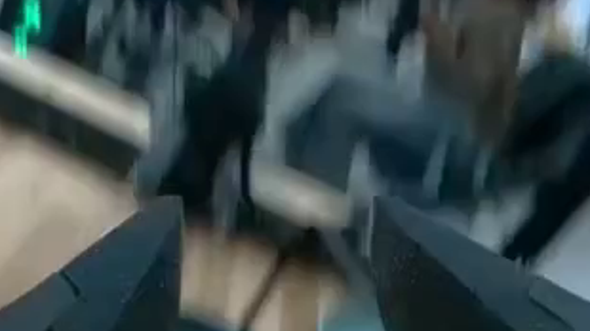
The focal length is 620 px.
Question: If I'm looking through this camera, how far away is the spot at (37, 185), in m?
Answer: about 0.599 m

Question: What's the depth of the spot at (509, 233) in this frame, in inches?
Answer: about 28.5 in

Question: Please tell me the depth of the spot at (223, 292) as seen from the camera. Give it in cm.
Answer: about 61.5 cm

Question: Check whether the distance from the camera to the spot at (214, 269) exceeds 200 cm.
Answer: nope

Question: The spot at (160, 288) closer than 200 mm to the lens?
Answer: yep

